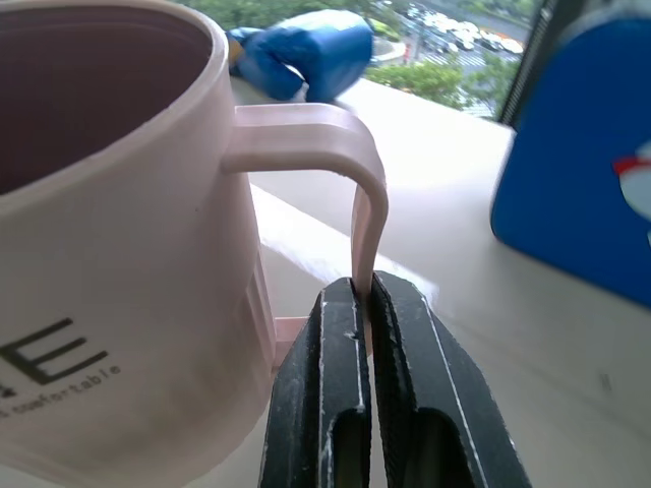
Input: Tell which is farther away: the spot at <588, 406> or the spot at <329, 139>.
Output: The spot at <588, 406>
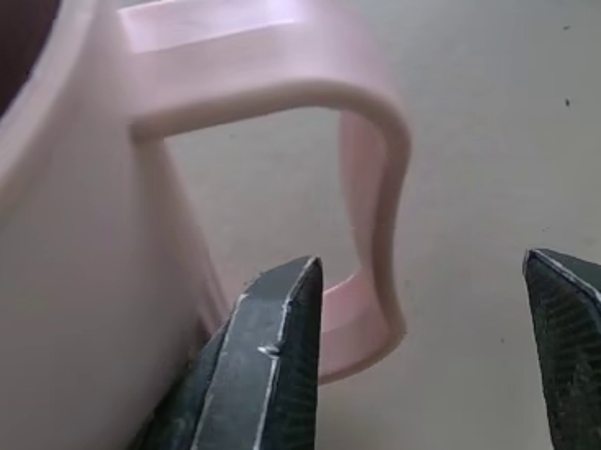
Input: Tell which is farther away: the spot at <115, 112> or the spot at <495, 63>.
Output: The spot at <495, 63>
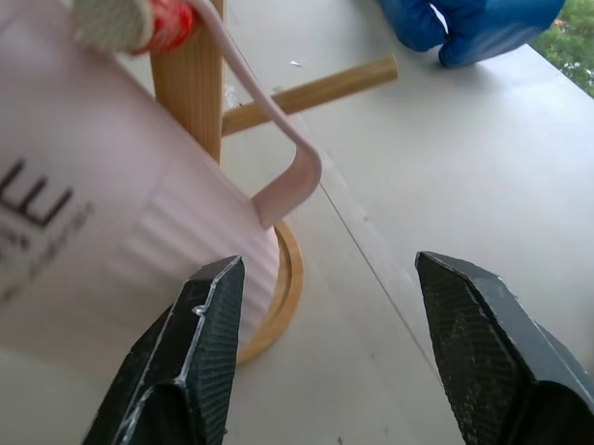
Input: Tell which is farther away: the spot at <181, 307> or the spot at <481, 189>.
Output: The spot at <481, 189>
